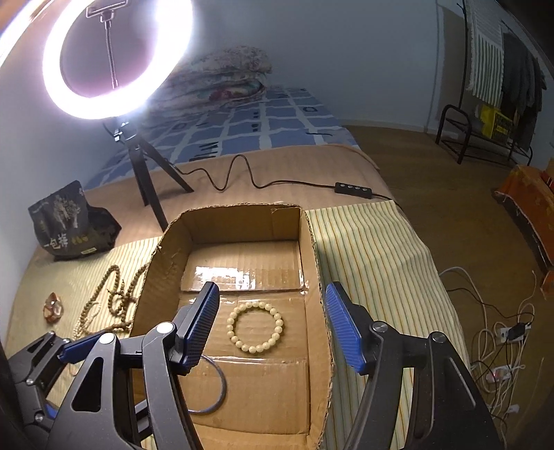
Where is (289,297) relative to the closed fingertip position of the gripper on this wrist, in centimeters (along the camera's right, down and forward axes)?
(1.7, 3.9, 10.0)

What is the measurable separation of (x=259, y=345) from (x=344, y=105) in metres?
1.64

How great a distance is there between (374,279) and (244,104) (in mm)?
992

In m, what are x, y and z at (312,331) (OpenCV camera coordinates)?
(0.038, 0.097, 0.186)

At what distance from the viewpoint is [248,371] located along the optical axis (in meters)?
0.18

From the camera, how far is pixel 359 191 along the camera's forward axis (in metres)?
0.35

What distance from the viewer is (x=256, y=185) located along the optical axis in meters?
0.40

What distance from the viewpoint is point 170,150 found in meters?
0.61

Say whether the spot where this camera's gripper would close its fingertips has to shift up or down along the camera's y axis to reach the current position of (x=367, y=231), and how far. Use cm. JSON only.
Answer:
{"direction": "up", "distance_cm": 3.5}

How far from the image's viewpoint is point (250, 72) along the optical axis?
0.78 meters

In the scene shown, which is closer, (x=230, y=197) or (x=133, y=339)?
(x=133, y=339)

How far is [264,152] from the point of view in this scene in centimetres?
48.7

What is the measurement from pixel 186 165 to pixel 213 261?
32.8cm

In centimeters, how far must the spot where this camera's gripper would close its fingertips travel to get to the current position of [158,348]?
8.1

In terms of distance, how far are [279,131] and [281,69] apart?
36.93 inches

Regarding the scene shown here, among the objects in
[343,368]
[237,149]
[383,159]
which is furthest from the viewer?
[383,159]

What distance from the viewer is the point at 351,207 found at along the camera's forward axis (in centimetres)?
32.3

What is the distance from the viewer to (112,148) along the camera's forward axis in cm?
74.6

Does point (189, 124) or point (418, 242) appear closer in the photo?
point (418, 242)

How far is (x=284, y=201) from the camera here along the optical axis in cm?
35.7

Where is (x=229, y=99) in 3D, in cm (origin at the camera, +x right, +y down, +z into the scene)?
(-21.1, -63.7, 88.2)

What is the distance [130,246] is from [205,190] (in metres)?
0.18

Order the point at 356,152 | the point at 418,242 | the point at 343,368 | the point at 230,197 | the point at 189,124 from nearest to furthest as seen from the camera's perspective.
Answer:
the point at 343,368 < the point at 418,242 < the point at 230,197 < the point at 356,152 < the point at 189,124

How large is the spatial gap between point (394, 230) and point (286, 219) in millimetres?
166

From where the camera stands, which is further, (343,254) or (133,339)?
(343,254)

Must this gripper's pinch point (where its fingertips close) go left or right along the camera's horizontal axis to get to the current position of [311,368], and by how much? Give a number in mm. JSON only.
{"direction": "right", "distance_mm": 35}

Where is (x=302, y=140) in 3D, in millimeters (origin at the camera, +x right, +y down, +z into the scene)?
(83, -248, 547)
